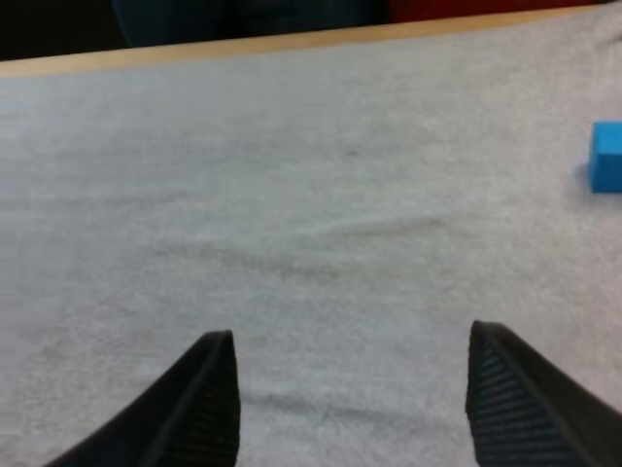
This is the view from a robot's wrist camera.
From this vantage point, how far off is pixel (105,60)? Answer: Along the camera's viewing axis, pixel (105,60) is 79.6 centimeters out.
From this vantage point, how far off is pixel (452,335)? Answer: Along the camera's viewing axis, pixel (452,335) is 41.6 centimeters out.
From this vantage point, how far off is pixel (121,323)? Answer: Along the camera's viewing axis, pixel (121,323) is 48.7 centimeters out.
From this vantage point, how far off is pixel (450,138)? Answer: Along the camera's viewing axis, pixel (450,138) is 55.1 centimeters out.
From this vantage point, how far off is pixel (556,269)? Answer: Along the camera's viewing axis, pixel (556,269) is 43.3 centimeters out.
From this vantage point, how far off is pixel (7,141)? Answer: Along the camera's viewing axis, pixel (7,141) is 71.4 centimeters out.
